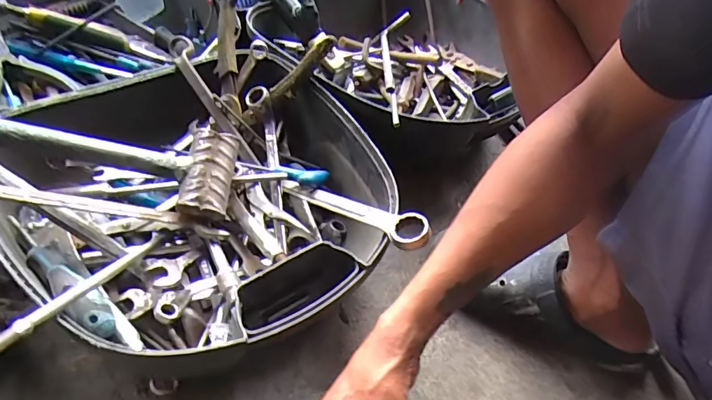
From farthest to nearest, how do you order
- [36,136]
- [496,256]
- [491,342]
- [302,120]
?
1. [302,120]
2. [491,342]
3. [36,136]
4. [496,256]

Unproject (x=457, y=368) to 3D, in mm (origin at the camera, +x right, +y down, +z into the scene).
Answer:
(107, 179, 501)

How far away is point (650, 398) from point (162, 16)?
84.3 centimetres

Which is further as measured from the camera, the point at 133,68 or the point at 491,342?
the point at 133,68

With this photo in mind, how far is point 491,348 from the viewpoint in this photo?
51.9 cm

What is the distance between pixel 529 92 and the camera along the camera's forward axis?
1.428ft

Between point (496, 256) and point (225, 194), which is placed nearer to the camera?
point (496, 256)

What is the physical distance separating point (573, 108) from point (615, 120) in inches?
1.10

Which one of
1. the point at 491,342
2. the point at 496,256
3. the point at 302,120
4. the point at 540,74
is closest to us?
the point at 496,256

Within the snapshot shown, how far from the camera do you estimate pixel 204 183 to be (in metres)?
0.495

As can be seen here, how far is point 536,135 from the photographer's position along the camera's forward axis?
13.87 inches

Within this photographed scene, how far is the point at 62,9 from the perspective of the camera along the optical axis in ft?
2.281

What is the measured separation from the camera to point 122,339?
0.436m

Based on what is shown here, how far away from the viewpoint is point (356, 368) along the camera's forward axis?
350 millimetres

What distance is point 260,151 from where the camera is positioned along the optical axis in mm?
623

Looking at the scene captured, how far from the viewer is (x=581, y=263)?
18.25 inches

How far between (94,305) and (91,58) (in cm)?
40.8

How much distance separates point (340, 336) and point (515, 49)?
335 millimetres

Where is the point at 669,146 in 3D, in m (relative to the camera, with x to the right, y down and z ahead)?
(0.247, -0.042, 0.376)

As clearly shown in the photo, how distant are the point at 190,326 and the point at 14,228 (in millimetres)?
201

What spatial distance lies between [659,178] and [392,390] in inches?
10.57

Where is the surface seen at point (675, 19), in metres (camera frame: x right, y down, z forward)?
(0.172, -0.098, 0.259)

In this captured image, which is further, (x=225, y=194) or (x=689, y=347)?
(x=225, y=194)
